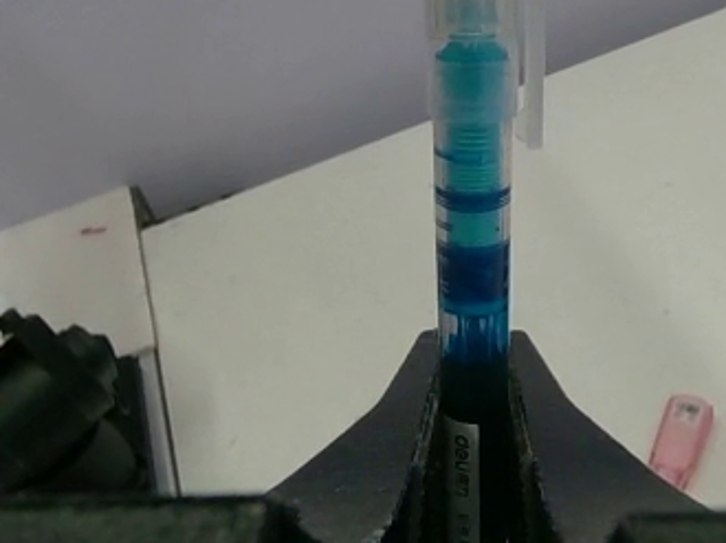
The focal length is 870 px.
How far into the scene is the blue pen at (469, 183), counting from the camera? 10.2 cm
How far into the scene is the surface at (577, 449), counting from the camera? 9.1 cm
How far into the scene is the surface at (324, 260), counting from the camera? 66.2 cm
